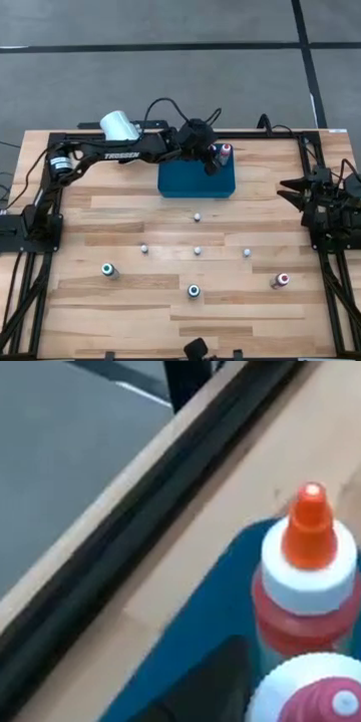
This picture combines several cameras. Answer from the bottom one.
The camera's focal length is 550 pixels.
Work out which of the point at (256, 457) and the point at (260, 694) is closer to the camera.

the point at (260, 694)

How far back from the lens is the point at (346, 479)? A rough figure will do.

approximately 29 cm

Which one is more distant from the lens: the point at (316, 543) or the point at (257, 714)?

the point at (316, 543)

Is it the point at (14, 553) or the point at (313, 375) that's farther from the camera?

the point at (14, 553)

